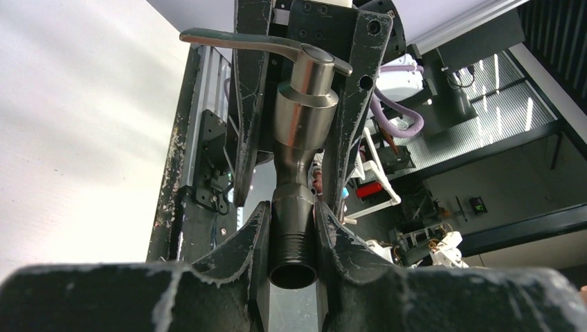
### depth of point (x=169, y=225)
It's roughly 42.2 centimetres from the lens.

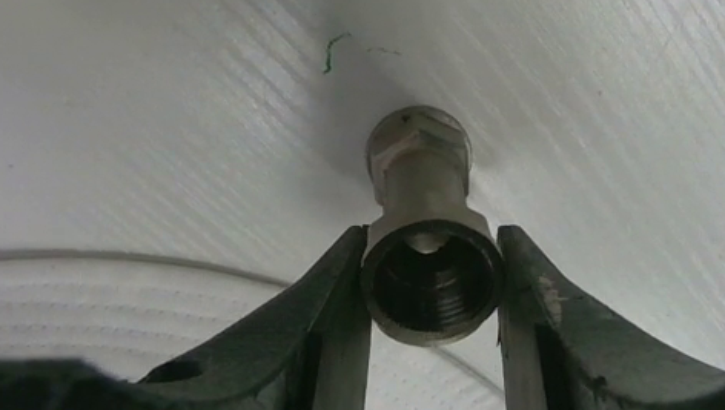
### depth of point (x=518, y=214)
It's roughly 16.8 centimetres from the lens.

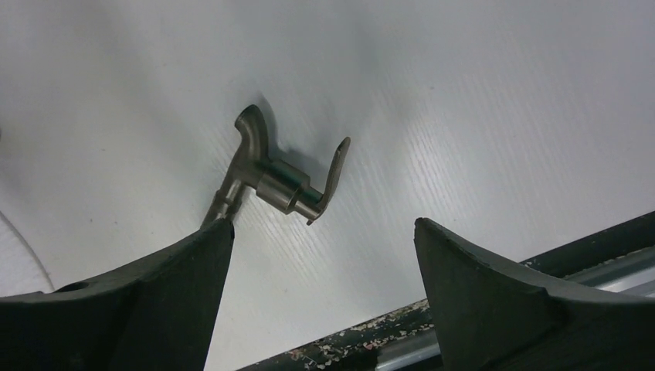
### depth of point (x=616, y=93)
It's roughly 20.2 centimetres from the lens.

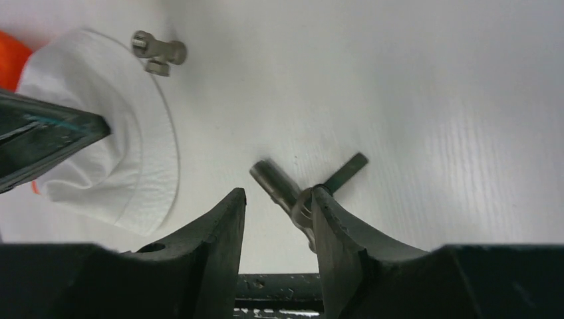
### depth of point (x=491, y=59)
It's roughly 20.5 centimetres from the lens.

